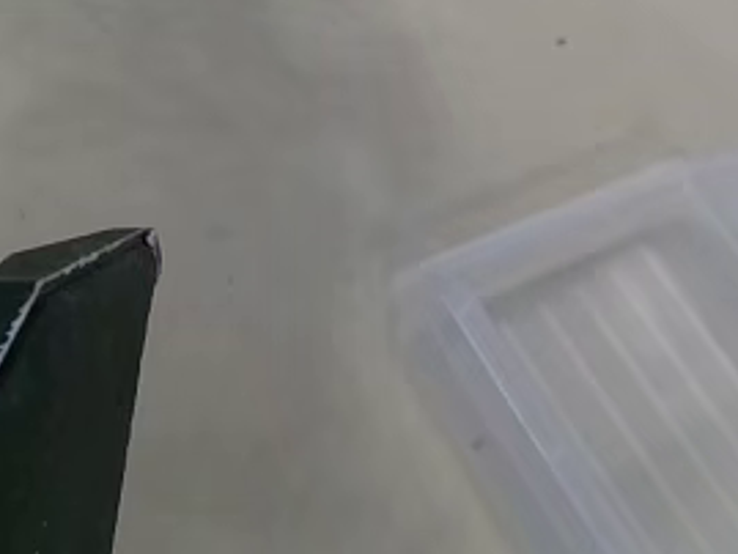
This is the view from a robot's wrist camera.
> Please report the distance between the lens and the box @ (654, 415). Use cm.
26.6 centimetres
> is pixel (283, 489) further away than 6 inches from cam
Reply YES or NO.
YES
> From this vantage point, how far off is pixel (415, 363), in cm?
25.6 centimetres
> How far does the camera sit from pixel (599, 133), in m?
0.309 metres
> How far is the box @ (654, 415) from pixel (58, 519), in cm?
20.8 centimetres
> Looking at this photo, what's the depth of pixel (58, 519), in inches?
3.1 inches
